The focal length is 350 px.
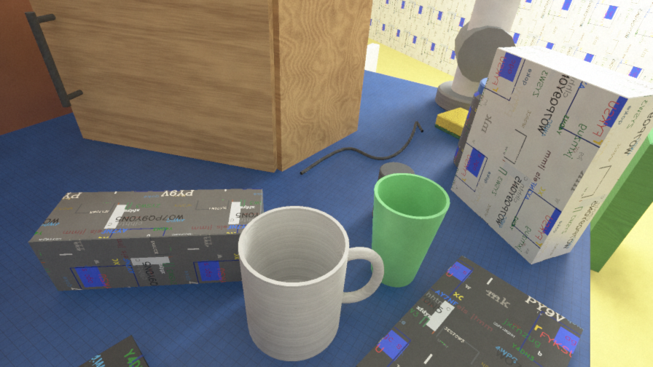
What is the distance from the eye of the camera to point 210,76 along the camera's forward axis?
1.535ft

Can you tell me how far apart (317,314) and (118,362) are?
0.16 m

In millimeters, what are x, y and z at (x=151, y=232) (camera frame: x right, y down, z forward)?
(-162, 46, 326)

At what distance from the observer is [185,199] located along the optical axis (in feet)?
1.20

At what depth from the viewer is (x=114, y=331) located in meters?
0.32

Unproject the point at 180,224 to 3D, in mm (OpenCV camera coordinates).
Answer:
(-140, 39, 337)

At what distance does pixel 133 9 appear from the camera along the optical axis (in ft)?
1.44

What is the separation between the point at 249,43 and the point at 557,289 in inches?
17.89

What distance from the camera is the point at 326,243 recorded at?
0.33 metres

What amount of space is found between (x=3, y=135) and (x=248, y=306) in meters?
0.58

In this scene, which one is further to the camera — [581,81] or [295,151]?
[295,151]

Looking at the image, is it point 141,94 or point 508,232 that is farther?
point 141,94

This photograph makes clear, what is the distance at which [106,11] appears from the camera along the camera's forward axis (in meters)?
0.45

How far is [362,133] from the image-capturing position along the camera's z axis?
2.171ft

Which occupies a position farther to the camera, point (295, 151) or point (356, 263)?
point (295, 151)

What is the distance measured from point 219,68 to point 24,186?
315 millimetres

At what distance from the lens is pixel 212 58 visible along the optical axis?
452mm

